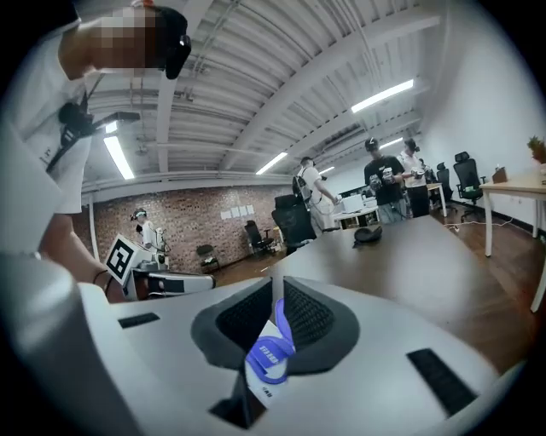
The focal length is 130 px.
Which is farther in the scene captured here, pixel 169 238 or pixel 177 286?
pixel 169 238

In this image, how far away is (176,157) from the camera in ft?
8.191

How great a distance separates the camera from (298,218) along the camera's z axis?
1.536 metres

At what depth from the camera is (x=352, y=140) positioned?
10.076 feet

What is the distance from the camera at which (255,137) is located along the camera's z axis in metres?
2.349

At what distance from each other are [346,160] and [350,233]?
512.8 centimetres

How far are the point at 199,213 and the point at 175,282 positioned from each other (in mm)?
3577

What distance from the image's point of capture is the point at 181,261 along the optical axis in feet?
8.779

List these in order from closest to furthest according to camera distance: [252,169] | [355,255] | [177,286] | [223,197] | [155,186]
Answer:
1. [177,286]
2. [355,255]
3. [155,186]
4. [223,197]
5. [252,169]

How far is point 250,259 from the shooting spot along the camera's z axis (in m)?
3.630

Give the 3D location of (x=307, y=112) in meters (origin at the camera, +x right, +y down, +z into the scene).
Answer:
(0.723, -2.163, 2.268)

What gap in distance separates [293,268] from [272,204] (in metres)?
4.472

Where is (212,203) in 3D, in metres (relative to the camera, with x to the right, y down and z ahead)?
(-1.771, -0.298, 3.484)

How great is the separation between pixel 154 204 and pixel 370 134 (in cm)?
642.4

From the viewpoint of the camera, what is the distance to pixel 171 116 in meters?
1.435

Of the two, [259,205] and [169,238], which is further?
[259,205]

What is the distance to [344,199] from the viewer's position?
6.124 ft

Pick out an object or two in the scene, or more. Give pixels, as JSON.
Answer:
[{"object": "pack", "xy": [265, 362]}]
